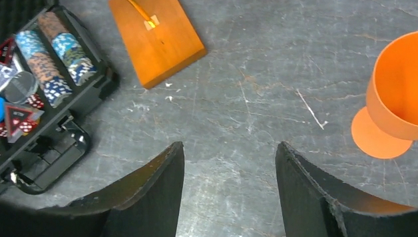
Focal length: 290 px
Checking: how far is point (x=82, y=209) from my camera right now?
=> 6.8 cm.
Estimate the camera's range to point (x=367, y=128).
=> 36.0 cm.
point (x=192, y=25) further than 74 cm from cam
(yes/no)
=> No.
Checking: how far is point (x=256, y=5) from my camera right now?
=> 47.4 cm.
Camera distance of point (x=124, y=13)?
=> 54.0 cm.
